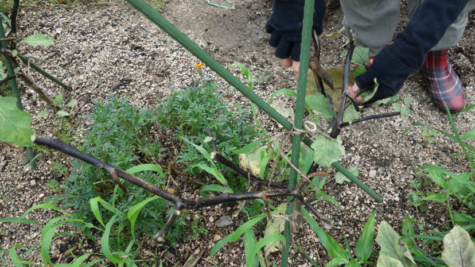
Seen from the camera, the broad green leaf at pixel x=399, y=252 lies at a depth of 77.0 centimeters.
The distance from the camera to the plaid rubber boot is 124.4 centimeters.
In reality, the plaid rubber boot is 8.6 centimeters wide.
